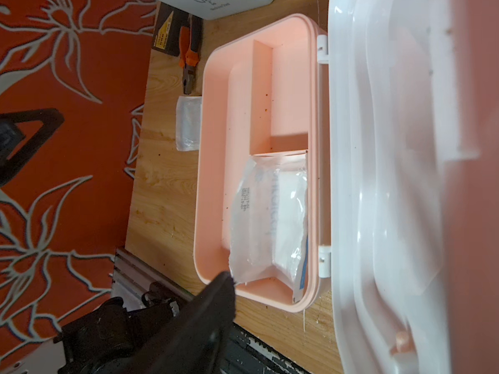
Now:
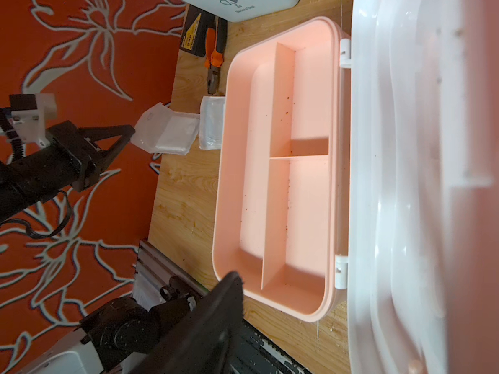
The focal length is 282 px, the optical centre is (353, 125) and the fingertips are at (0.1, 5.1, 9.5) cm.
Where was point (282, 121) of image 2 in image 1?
[261, 118]
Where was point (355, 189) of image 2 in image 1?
[336, 180]
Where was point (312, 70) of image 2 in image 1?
[290, 66]
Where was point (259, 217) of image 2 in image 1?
[241, 214]
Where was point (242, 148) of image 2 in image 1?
[221, 147]
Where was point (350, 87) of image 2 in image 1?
[327, 83]
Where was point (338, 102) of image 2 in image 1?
[317, 97]
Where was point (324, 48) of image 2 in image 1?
[301, 44]
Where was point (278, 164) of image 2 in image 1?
[258, 161]
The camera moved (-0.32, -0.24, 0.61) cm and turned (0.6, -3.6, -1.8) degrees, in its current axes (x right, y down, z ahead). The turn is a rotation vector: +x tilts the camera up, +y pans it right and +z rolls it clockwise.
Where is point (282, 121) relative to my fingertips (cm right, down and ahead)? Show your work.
In image 1: (261, 118)
Lens distortion: small
Corrected for the turn = (261, 118) rotated by (-0.6, 3.6, 1.8) degrees = (280, 118)
Disparity in y = 118 - 121 = -3 px, too small to triangulate
Depth by eye: about 27.6 cm
Right of the camera = (x - centre x) * depth / focal length = (282 - 353) * 27.6 / 282 = -6.9 cm
Down from the camera = (y - centre y) * depth / focal length = (121 - 125) * 27.6 / 282 = -0.4 cm
From the fingertips = (right, down, depth) - fingertips = (-6.9, -0.4, 27.6) - (0.1, 5.1, 9.5) = (-7.0, -5.5, 18.1) cm
Would closing now pinch that exact spot? no
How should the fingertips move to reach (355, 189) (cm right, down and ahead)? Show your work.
In image 1: (336, 180)
Lens distortion: small
Corrected for the turn = (336, 180) rotated by (-0.6, 3.6, 1.8) degrees = (352, 183)
Disparity in y = 183 - 189 = -6 px, too small to triangulate
Depth by eye: about 21.2 cm
Right of the camera: about 0.2 cm
Down from the camera: about 4.5 cm
From the fingertips = (right, down, depth) - fingertips = (0.2, 4.5, 21.2) - (0.1, 5.1, 9.5) = (0.1, -0.6, 11.7) cm
Would closing now pinch that exact spot? no
